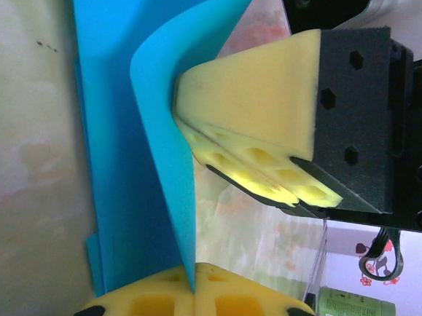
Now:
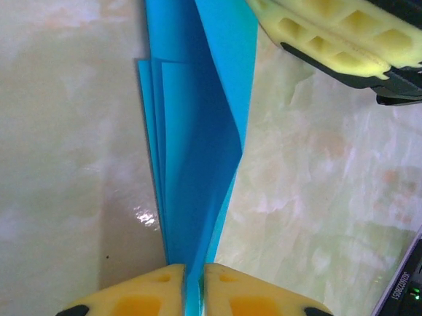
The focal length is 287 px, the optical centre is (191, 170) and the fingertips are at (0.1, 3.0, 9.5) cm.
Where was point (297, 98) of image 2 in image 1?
[220, 206]
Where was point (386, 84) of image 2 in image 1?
[293, 209]
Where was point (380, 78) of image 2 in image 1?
[288, 205]
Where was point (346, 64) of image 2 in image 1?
[262, 190]
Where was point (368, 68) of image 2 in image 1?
[280, 198]
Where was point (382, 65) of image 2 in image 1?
[293, 199]
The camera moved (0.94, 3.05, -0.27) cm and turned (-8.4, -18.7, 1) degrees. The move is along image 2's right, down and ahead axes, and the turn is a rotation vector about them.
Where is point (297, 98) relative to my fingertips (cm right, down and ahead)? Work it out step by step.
In image 1: (220, 206)
Lens distortion: small
With the camera's turn undone = (220, 206) rotated by (8.4, 18.7, -1) degrees = (321, 163)
Shift in y = 163 − 98 = 65 px
Pixels from centre = 163 − 170 = -7 px
Depth = (focal length × move down − pixels from centre × move ahead) ÷ shift = (287 × 3.05 − (-7) × (-0.27)) ÷ 65 = (875.35 − 1.89) ÷ 65 = 873.46 ÷ 65 = 13.4 cm
Right of the camera = (x − centre x) × depth ÷ focal length = (297 − 191) × 13.4 ÷ 287 = 4.9 cm
Down from the camera = (y − centre y) × depth ÷ focal length = (98 − 170) × 13.4 ÷ 287 = -3.4 cm
Offset = (right, down, depth) − fingertips = (4.9, -3.4, 13.4) − (0.1, 3.0, 9.5) = (4.8, -6.4, 3.9) cm
Is that point where the fingertips would close? no
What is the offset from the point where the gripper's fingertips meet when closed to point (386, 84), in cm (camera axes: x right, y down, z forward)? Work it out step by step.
In image 1: (293, 209)
Lens distortion: small
With the camera's turn undone = (293, 209) rotated by (8.4, 18.7, -1) degrees = (416, 167)
Shift in y = 167 − 84 = 83 px
Pixels from centre = 167 − 170 = -3 px
Depth = (focal length × move down − pixels from centre × move ahead) ÷ shift = (287 × 3.05 − (-3) × (-0.27)) ÷ 83 = (875.35 − 0.81) ÷ 83 = 874.54 ÷ 83 = 10.5 cm
Right of the camera = (x − centre x) × depth ÷ focal length = (386 − 191) × 10.5 ÷ 287 = 7.1 cm
Down from the camera = (y − centre y) × depth ÷ focal length = (84 − 170) × 10.5 ÷ 287 = -3.1 cm
Offset = (right, down, depth) − fingertips = (7.1, -3.1, 10.5) − (0.1, 3.0, 9.5) = (7.0, -6.1, 1.0) cm
Is that point where the fingertips would close? no
